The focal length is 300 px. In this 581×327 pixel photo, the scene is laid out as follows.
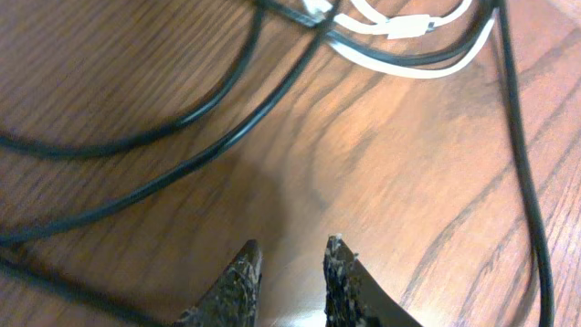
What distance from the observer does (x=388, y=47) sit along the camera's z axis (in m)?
0.155

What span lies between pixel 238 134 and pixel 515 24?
0.584 ft

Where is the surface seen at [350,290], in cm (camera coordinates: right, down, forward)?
(1.3, 2.8, 6.5)

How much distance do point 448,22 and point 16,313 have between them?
23.6 centimetres

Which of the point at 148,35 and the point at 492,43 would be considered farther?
the point at 492,43

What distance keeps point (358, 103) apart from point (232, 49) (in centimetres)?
6.6

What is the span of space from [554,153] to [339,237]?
13.2 cm

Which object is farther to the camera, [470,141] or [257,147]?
[470,141]

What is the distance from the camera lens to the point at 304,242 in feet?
0.414

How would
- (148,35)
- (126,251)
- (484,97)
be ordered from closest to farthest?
(126,251)
(148,35)
(484,97)

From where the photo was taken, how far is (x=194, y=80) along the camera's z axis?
0.132 m

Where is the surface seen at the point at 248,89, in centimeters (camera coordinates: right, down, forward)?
(-2.0, -3.4, 13.6)

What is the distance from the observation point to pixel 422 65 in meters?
0.157

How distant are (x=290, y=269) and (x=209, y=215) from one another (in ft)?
0.132

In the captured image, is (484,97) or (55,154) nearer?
(55,154)

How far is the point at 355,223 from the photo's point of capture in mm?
132

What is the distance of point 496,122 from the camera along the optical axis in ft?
0.519

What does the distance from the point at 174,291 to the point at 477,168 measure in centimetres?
15.1

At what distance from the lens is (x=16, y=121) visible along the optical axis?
0.115m

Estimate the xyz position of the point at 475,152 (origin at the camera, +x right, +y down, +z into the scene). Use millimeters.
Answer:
(95, -6, 152)

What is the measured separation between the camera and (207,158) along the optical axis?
0.125 meters

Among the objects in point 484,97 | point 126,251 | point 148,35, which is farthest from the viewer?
point 484,97

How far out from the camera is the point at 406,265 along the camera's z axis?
132mm
